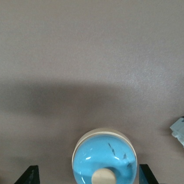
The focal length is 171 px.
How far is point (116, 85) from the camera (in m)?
0.164
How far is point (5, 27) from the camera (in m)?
0.159
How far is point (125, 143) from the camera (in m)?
0.150
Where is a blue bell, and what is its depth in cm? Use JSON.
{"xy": [104, 170], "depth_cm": 13.6}
